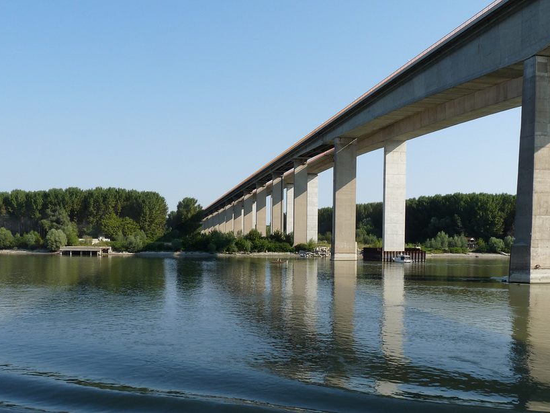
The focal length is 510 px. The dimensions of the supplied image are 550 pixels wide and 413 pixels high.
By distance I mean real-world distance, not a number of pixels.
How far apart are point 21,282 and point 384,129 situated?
38122 mm

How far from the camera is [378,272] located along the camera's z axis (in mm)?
41493

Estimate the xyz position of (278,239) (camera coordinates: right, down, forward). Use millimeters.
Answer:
(540, 5166, 79881)

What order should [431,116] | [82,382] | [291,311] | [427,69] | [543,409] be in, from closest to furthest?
1. [543,409]
2. [82,382]
3. [291,311]
4. [427,69]
5. [431,116]

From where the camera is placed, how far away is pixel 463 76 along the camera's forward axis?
34.1 meters

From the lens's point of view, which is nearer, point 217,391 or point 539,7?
point 217,391

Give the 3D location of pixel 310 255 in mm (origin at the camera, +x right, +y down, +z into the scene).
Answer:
(4770, 6595, 68604)

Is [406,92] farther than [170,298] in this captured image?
Yes

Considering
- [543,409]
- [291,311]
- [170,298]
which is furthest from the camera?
[170,298]

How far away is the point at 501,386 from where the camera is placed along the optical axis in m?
9.98

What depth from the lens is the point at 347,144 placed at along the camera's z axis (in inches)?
2313

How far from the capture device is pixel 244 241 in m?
74.9

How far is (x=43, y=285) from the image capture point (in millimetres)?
30708

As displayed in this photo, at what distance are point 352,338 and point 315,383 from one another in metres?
4.69

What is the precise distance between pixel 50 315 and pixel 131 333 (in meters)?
5.48

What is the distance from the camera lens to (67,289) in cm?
2844

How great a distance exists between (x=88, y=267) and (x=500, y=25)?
132ft

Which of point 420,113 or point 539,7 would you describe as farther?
point 420,113

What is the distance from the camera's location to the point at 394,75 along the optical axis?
42120 millimetres

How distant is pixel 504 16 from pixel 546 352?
23.2 metres

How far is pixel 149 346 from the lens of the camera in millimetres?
13790

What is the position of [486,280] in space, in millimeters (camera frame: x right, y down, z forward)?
(14238, 4948, 34309)

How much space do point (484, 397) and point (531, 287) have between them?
20.4 metres
